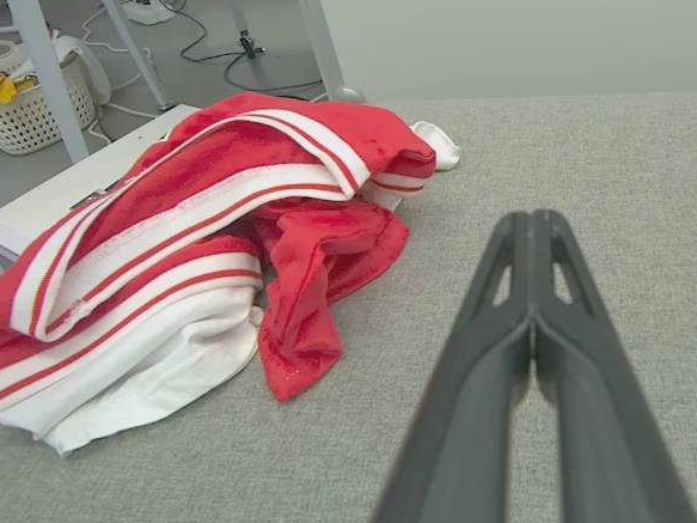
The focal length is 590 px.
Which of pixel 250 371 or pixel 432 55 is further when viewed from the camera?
pixel 432 55

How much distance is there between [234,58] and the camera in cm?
146.4

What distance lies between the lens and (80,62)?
1.297m

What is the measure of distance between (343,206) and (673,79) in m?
0.463

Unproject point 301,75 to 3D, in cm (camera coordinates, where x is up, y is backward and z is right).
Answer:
(40.9, -132.3, -10.2)

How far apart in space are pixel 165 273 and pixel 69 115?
88.9cm

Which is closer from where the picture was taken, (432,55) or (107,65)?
(432,55)

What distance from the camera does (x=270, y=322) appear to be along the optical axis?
0.908 feet

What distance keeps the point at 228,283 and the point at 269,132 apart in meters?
0.074

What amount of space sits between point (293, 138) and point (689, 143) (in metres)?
0.232

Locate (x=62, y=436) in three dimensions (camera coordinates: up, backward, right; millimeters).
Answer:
(-70, -285, -114)

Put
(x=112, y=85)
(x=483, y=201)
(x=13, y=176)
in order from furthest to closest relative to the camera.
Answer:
(x=112, y=85) → (x=13, y=176) → (x=483, y=201)

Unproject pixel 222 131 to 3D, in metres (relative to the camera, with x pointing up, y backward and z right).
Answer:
(0.064, -0.306, -0.060)

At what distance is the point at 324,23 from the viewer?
0.677 meters

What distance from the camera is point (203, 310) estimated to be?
28.5 cm

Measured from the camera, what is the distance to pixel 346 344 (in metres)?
0.282

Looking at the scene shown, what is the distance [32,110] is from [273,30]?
57.7cm

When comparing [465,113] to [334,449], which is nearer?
[334,449]

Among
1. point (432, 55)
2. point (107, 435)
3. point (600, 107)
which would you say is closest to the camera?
point (107, 435)

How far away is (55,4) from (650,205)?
7.427 feet

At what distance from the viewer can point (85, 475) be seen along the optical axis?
27.9cm

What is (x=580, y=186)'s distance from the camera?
311mm

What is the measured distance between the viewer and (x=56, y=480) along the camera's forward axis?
0.282m
